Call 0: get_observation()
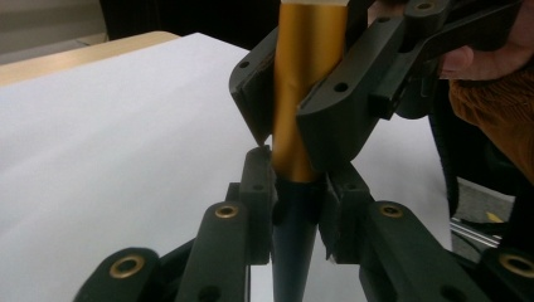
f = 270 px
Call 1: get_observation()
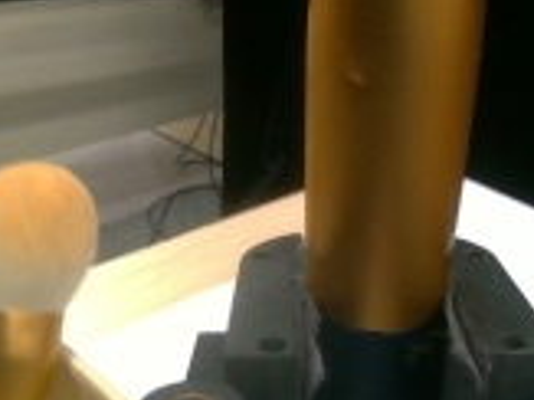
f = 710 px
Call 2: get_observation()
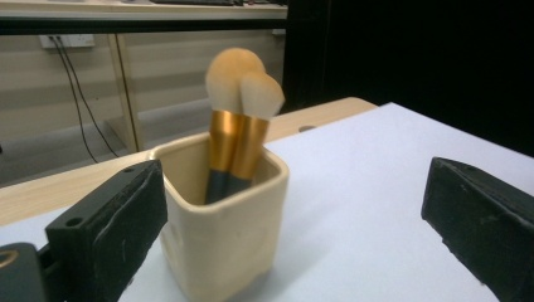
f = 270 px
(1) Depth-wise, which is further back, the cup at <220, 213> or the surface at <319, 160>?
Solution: the surface at <319, 160>
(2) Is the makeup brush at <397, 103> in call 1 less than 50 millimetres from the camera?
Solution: no
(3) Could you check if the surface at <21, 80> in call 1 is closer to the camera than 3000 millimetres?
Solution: yes
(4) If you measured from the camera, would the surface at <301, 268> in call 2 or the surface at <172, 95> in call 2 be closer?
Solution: the surface at <301, 268> in call 2
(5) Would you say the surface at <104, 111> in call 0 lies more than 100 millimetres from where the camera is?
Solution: yes
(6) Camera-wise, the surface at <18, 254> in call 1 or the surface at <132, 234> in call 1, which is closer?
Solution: the surface at <18, 254> in call 1
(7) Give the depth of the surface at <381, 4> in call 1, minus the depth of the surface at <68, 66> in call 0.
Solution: -340 millimetres
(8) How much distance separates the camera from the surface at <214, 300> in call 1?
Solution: 485 millimetres
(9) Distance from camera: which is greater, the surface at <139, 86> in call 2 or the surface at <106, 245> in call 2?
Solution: the surface at <139, 86> in call 2
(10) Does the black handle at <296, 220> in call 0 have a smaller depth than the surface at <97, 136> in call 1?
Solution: yes
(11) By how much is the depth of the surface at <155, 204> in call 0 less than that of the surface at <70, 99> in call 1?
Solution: 1419 millimetres
